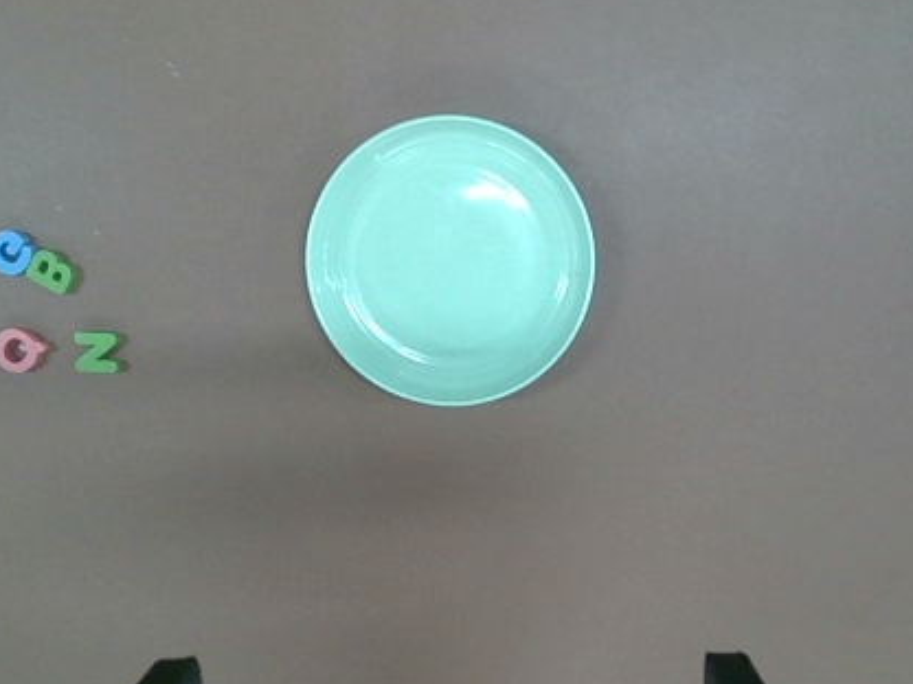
Operator: Tell me the distance from the viewpoint to the plate near (448,246). Roughly is fine.
Robot: Around 602 millimetres.
Operator: How wide must the gripper open to fit around the plate near (448,246)? Roughly is fine.
Robot: Around 197 millimetres.
